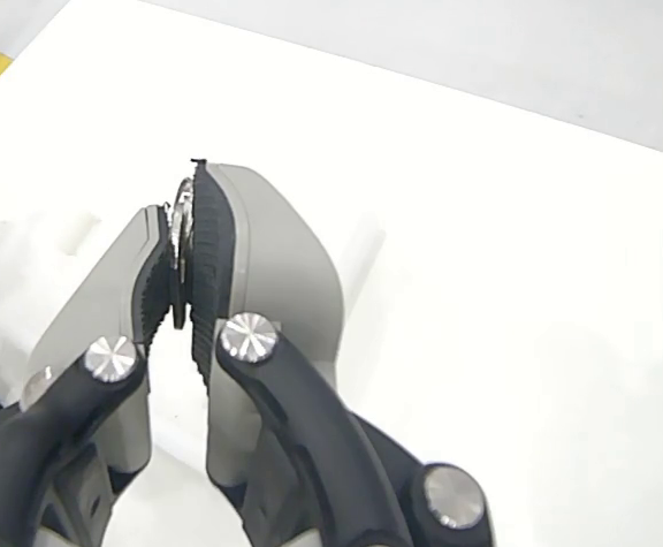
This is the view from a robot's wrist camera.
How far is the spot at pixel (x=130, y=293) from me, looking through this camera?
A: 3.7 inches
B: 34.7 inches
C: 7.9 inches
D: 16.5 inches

A

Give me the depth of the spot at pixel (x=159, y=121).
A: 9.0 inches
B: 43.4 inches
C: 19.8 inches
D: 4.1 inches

C

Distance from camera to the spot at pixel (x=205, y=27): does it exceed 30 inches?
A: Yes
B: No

B

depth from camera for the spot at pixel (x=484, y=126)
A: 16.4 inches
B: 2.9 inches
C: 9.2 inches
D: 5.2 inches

A

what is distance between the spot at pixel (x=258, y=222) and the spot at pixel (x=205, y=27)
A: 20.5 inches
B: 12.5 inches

A

